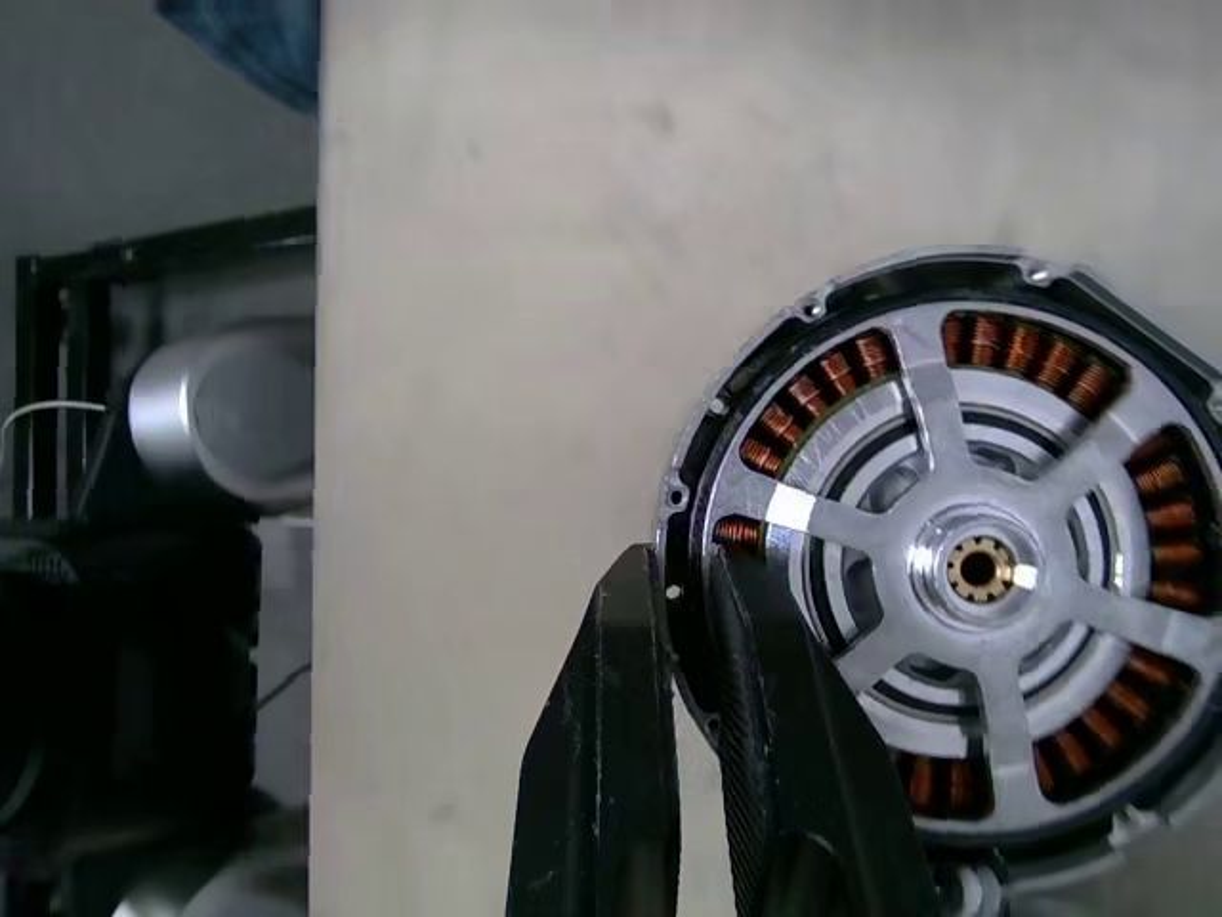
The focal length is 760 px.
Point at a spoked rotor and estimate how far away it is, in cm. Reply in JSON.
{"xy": [974, 568], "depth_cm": 9.1}
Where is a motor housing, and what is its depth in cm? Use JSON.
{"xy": [986, 344], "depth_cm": 9.6}
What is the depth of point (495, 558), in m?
0.17
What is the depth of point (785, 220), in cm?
15.9
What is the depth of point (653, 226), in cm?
16.7
